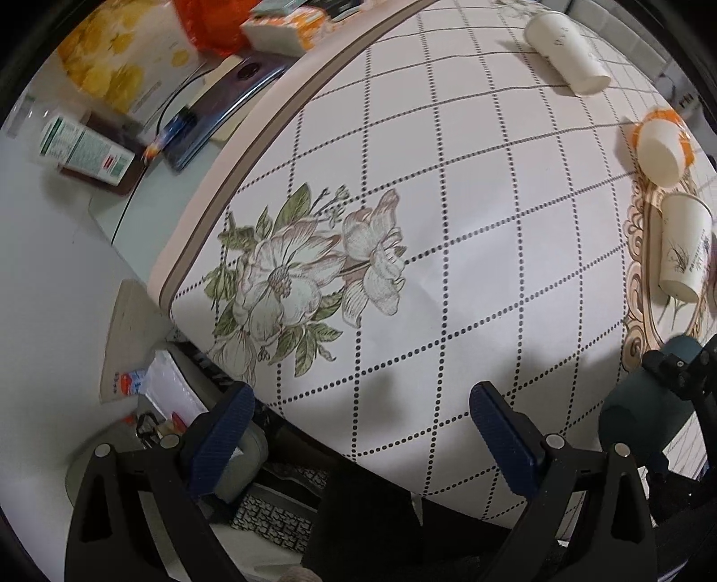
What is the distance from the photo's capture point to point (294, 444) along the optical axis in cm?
73.6

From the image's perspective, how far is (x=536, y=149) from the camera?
0.166m

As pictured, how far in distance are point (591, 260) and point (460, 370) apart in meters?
0.141

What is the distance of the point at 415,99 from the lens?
18.0 cm

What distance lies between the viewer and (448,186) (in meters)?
0.177

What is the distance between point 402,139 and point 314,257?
0.371 ft

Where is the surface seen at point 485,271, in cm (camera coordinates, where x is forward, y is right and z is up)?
(17.3, 8.5, 2.2)

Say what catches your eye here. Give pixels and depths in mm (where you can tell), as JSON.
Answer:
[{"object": "snack bag", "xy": [121, 58]}, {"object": "tablecloth", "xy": [448, 224], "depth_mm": 176}]

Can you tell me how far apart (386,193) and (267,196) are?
0.302 ft

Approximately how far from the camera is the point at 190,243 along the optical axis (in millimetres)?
206

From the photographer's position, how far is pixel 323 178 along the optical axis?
0.190 m

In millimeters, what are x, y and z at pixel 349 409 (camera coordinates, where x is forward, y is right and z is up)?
(183, -8, -74)

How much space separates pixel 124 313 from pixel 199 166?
1.420 feet

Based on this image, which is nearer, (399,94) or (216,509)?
(399,94)

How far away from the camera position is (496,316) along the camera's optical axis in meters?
0.171

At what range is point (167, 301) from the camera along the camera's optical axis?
0.206 metres

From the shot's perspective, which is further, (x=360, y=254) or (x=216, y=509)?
(x=216, y=509)

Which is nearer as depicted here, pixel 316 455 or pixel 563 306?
pixel 563 306
